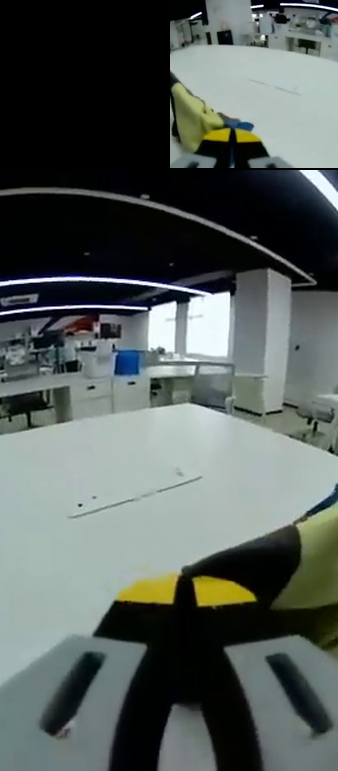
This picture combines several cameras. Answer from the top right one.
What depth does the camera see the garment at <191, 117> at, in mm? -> About 134 mm.
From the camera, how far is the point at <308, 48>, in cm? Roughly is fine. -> About 286 cm.
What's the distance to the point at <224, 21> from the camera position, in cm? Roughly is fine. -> About 252 cm.
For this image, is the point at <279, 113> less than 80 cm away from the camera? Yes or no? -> Yes.
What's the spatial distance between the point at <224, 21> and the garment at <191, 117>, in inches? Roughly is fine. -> About 118 in.
